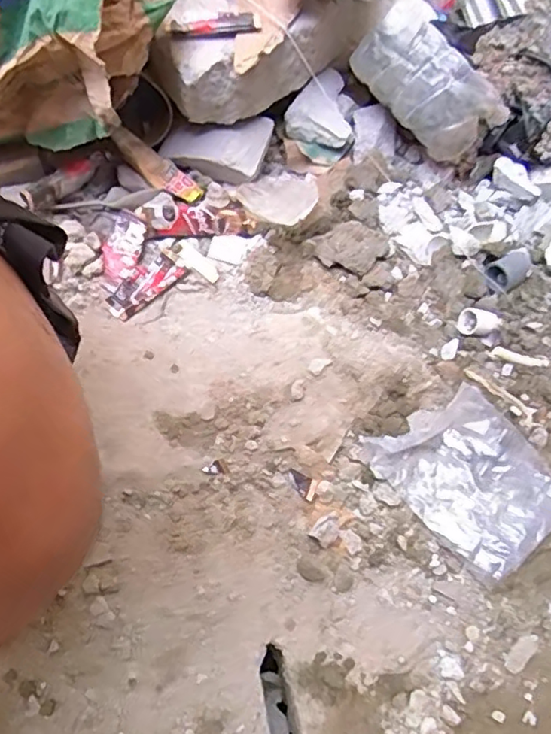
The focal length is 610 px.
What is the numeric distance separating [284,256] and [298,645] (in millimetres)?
376

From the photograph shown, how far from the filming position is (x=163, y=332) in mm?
611

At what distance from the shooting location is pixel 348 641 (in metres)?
0.534

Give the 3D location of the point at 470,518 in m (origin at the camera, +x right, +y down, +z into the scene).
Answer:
(0.171, 0.135, 0.555)

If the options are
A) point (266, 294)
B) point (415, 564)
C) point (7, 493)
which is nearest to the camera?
point (7, 493)

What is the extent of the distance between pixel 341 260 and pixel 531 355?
0.207 meters

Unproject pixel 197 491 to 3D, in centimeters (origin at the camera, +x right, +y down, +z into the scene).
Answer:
(-7.4, 11.4, 55.4)

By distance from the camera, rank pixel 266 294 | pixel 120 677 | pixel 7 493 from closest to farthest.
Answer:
pixel 7 493 → pixel 120 677 → pixel 266 294

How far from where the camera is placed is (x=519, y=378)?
59.2 centimetres

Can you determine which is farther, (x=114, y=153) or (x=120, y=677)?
(x=114, y=153)

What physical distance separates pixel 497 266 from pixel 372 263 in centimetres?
12.3

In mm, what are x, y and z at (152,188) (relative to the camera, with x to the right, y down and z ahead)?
(-135, -192, 641)

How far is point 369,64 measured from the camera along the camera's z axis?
0.628 m

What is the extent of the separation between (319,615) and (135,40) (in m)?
0.526

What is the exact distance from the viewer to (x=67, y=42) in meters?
0.474

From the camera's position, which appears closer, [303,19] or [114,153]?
[303,19]

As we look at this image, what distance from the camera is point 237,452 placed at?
565mm

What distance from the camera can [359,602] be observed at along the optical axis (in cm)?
54.7

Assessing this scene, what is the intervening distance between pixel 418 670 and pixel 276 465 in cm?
20.8

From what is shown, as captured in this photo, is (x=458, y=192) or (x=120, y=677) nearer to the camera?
(x=120, y=677)

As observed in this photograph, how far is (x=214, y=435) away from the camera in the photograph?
0.566 metres

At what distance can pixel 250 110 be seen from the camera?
634 millimetres

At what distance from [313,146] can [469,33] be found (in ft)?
0.753
